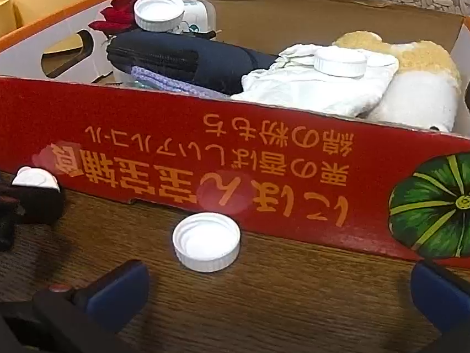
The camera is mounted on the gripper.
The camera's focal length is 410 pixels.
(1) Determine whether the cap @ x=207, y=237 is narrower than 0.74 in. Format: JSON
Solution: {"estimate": false}
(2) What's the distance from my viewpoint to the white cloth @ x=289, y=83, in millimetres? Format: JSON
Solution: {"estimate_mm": 215}
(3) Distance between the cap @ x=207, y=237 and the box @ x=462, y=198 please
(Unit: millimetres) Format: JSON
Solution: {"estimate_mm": 110}
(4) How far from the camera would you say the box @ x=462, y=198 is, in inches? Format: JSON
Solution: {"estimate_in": 6.1}
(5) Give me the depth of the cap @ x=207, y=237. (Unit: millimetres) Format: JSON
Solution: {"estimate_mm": 179}
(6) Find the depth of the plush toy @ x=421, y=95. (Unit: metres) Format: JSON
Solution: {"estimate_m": 0.226}
